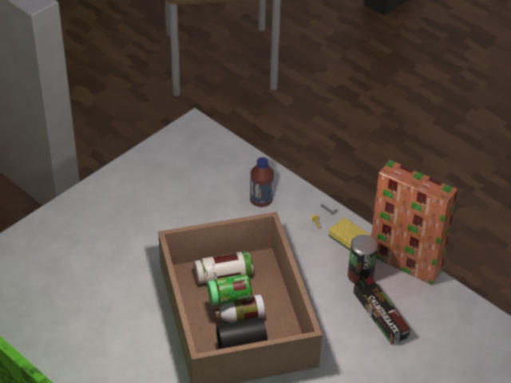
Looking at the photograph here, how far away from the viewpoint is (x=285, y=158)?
4.391 metres

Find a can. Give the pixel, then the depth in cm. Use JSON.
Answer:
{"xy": [362, 258], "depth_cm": 288.9}

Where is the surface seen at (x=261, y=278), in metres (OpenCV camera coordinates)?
(0.015, 0.215, 2.971)

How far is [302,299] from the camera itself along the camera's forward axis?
278.6cm

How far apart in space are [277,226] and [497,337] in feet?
1.940

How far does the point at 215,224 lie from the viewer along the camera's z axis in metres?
2.937

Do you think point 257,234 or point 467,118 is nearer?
point 257,234

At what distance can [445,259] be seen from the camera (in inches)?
159.36

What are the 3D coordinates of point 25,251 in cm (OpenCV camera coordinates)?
(-58.0, 15.2, 302.3)

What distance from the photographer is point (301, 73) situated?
15.571 ft

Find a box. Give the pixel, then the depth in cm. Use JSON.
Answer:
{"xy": [412, 221], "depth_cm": 286.8}

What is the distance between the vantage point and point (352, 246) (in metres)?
2.893

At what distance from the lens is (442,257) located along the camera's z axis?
294.5 cm

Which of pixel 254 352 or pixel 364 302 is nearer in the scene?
pixel 254 352

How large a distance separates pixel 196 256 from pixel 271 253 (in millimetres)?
194

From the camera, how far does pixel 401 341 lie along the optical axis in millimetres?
2842

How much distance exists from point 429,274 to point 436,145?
61.92 inches

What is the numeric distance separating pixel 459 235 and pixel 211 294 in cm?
156.1

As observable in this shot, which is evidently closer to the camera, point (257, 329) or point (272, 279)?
point (257, 329)
